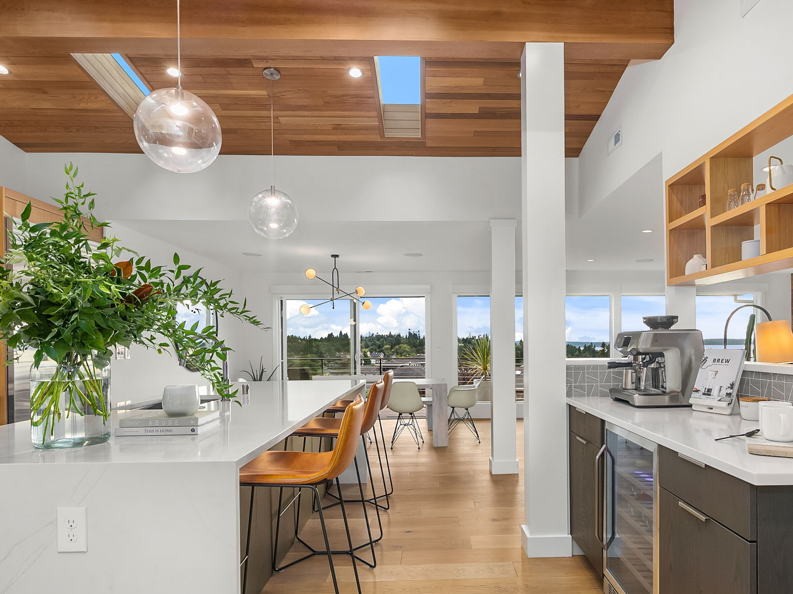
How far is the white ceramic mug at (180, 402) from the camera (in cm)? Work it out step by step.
Edges: (161, 402), (199, 402)
Actual span ≈ 12.4 cm
Apparent span = 199 - 161 = 38 px
Focal length ≈ 510 px
Distance from the camera = focal length * actual span / apparent span = 510 * 12.4 / 38 = 166.4 cm
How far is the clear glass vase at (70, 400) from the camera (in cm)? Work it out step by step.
Edges: (70, 365), (70, 447)
Actual span ≈ 23.4 cm
Apparent span = 447 - 365 = 82 px
Distance from the camera = focal length * actual span / apparent span = 510 * 23.4 / 82 = 145.5 cm
